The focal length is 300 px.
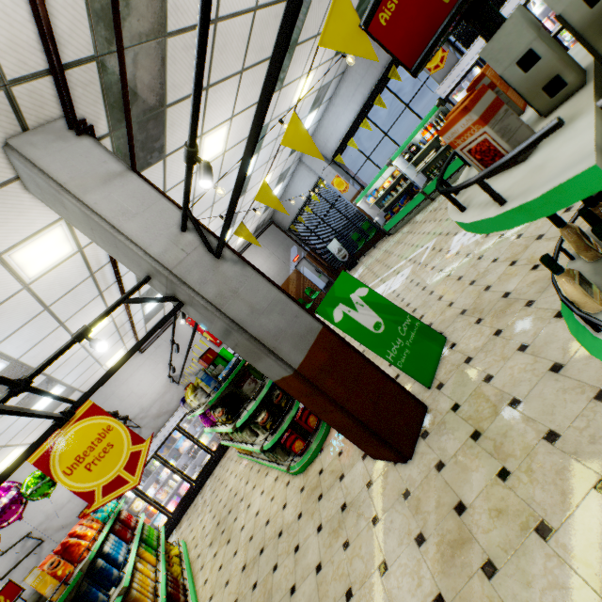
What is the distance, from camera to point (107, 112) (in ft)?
11.4

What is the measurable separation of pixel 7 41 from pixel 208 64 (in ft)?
8.56

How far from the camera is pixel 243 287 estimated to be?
10.3 ft

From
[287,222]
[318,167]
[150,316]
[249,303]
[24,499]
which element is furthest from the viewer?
[287,222]

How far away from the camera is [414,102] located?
66625mm

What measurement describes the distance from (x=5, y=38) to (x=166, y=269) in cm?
203

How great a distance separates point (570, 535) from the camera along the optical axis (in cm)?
175

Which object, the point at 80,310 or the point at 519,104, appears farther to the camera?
the point at 80,310

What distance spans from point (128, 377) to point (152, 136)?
9650mm

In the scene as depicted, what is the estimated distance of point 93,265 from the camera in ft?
17.5

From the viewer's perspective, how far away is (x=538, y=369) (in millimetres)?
2646

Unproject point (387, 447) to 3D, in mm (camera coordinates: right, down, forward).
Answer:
(905, 1538, 3164)

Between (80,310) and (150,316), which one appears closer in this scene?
(80,310)

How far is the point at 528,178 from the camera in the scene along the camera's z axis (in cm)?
69

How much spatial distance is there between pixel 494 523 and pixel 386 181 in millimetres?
10875

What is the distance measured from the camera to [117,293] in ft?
22.5

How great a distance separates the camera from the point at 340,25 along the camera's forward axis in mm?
1264

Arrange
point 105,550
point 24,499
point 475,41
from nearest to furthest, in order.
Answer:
point 105,550, point 24,499, point 475,41

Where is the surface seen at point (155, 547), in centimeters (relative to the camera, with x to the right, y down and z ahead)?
(-303, 514, 627)

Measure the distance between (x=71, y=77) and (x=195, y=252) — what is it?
1.99m

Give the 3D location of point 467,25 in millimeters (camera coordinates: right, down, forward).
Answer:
(4214, -6984, 7641)

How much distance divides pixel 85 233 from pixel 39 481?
16.6 feet

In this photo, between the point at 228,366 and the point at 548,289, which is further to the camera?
the point at 228,366
